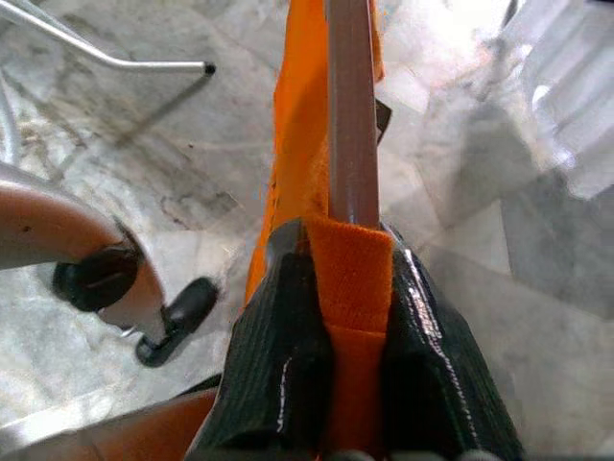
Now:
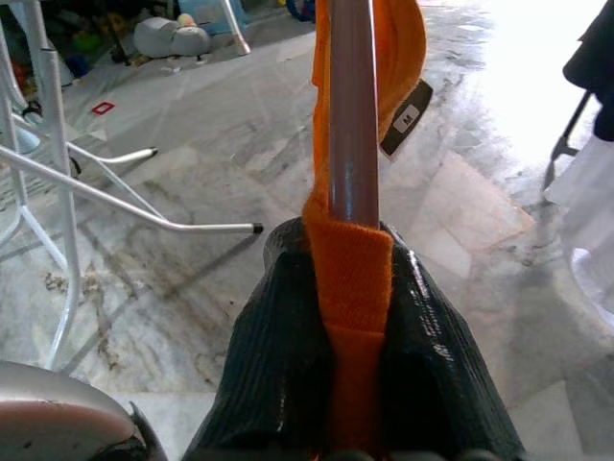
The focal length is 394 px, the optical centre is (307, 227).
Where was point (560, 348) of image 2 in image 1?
[501, 173]
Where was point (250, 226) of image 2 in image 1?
[201, 64]
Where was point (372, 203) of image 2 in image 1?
on the gripper
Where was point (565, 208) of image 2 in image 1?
[525, 43]
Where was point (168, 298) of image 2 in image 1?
[121, 145]
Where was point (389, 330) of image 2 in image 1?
on the gripper
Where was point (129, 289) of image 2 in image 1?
[74, 138]
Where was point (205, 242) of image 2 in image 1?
[152, 85]
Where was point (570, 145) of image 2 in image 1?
out of view
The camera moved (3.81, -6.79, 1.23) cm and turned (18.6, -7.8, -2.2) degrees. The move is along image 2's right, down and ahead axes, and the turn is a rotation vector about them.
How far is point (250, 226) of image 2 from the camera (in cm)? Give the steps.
In image 1: (201, 64)
Lens distortion: small
With the camera's turn undone = (201, 64) rotated by (-18.6, 7.8, 2.2) degrees = (266, 200)
Parallax in y = 200 - 226 = -26 px
Pixels from centre = 200 - 227 = -27 px
Depth = (focal length * move down - pixels from centre * move ahead) / parallax = (394 * (-6.79) - (-27) * 1.23) / (-26) = (-2675.26 - (-33.21)) / (-26) = -2642.05 / (-26) = 101.6 cm
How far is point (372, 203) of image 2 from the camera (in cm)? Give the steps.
In image 1: it moves with the camera, so can't triangulate
Depth ~ 6.7 cm
